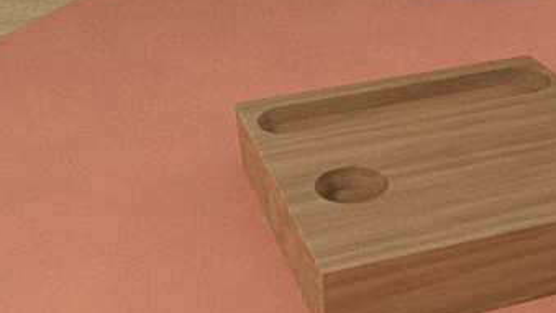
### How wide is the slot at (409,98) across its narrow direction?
3.3 cm

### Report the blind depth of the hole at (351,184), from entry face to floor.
1.0 cm

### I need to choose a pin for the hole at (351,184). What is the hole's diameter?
2.9 cm

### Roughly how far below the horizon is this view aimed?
27 degrees

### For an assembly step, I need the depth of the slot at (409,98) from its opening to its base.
0.9 cm

